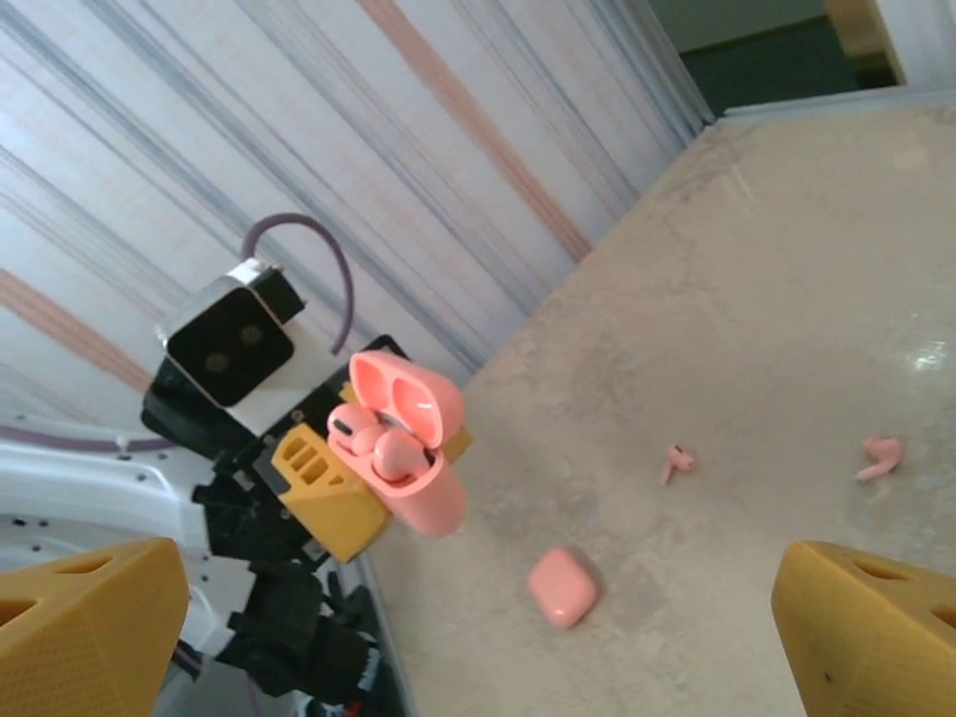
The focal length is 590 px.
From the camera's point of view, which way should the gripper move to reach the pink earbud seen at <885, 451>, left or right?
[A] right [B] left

A

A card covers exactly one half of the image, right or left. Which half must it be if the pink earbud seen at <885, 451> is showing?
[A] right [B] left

B

